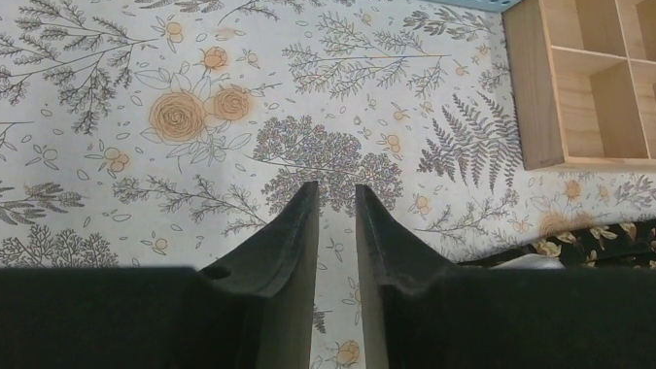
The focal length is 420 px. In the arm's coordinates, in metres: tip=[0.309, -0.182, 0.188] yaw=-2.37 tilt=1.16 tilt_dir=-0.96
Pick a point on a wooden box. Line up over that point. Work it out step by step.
Wooden box: pixel (616, 44)
Where the gripper would land: (257, 223)
Offset right in the image ≈ 0.364 m
Offset up in the image ≈ 0.195 m
Image right, in the arm's axes = (cos(yaw), sin(yaw)) = (cos(-2.37), sin(-2.37)) = (-0.717, -0.697)
Image up, in the arm's axes = (-sin(yaw), cos(yaw)) = (0.697, -0.717)
Move = offset right × image right + offset up × image up = 0.364 × (-0.717, -0.697) + 0.195 × (0.697, -0.717) = (-0.125, -0.394) m
Target = tip + move = (0.309, -0.182) + (-0.125, -0.394) = (0.184, -0.576) m
Length of the move = √((-0.125)² + (-0.394)²) = 0.413 m
Lined up already (within 0.02 m)? 0.413 ≥ 0.02, so no
